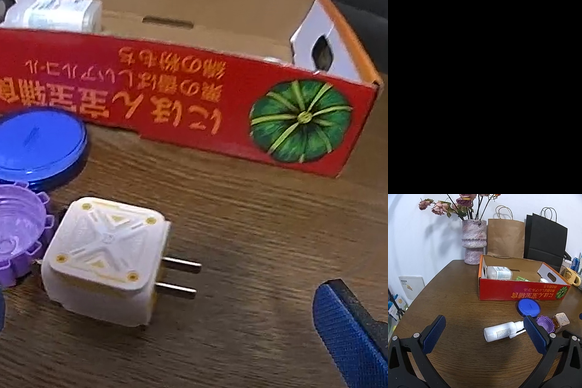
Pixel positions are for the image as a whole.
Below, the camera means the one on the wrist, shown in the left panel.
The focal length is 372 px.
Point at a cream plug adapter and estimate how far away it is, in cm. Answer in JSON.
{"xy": [109, 267], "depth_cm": 12.9}
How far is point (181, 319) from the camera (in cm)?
14.8
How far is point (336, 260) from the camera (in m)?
0.173
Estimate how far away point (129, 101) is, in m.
0.217
